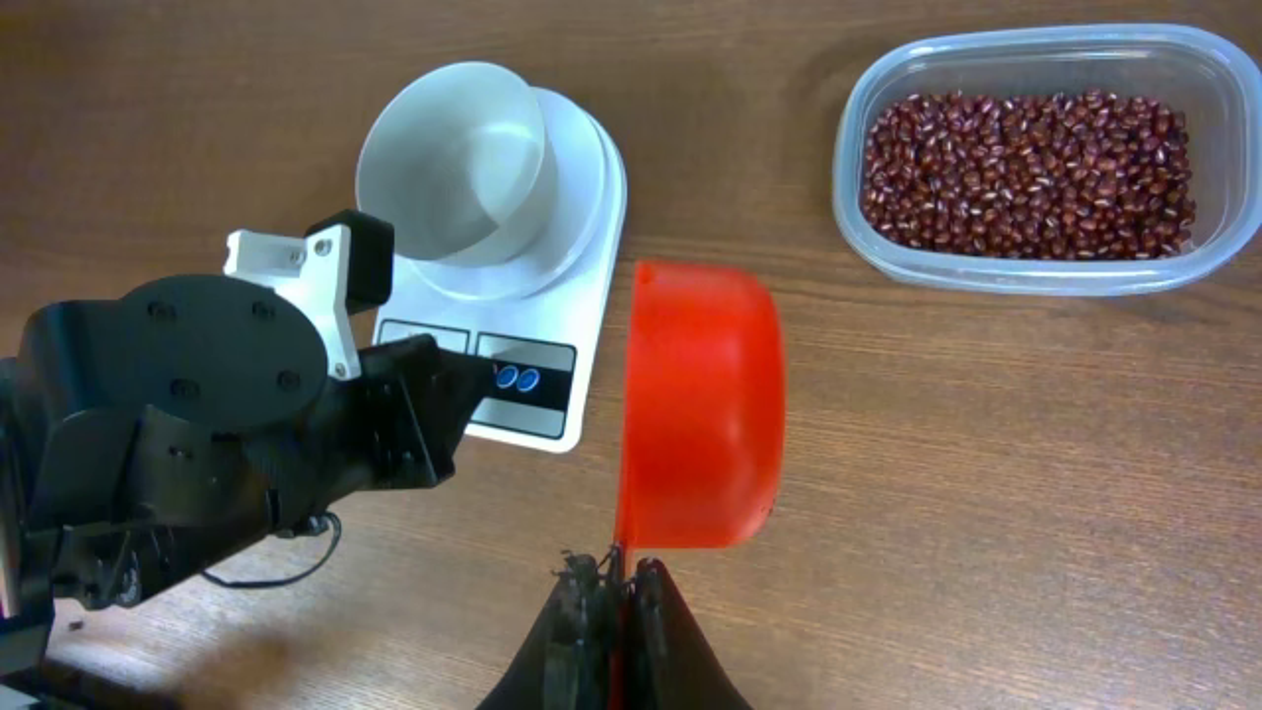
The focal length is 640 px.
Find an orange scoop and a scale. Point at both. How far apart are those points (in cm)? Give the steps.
Orange scoop: at (702, 426), depth ≈ 9.4 cm
Scale: at (515, 312), depth ≈ 39.1 cm
Difference in the image plane ≈ 8.6 cm
Depth difference = 39.1 - 9.4 = 29.7 cm
Distance = √(difference in the image plane² + depth difference²) = √(8.6² + 29.7²) = 30.9 cm
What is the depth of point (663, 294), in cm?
10.1
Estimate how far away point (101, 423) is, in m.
0.16
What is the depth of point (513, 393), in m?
0.39
